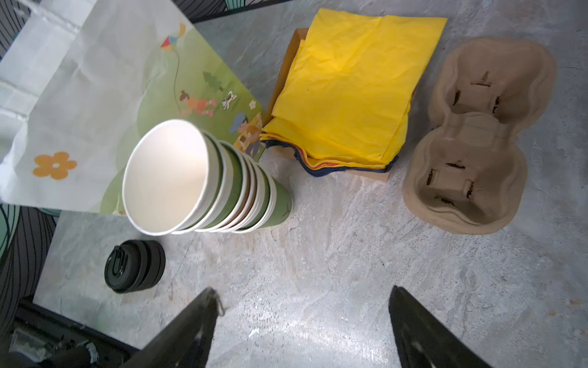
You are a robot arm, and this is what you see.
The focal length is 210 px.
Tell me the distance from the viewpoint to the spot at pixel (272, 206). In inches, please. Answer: about 10.0 inches
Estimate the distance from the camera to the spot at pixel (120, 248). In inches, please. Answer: about 15.0 inches
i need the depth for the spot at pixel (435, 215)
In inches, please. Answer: about 9.1 inches
